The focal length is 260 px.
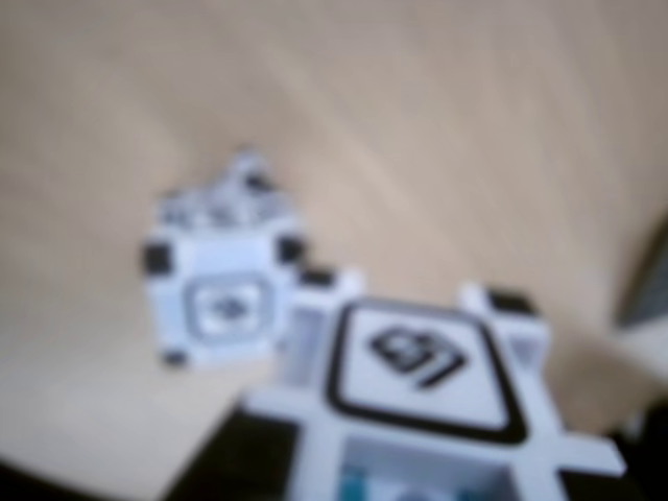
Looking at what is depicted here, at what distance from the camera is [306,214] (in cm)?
21.2

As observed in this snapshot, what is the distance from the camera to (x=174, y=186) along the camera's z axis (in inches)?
8.90

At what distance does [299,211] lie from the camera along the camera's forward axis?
0.21 metres
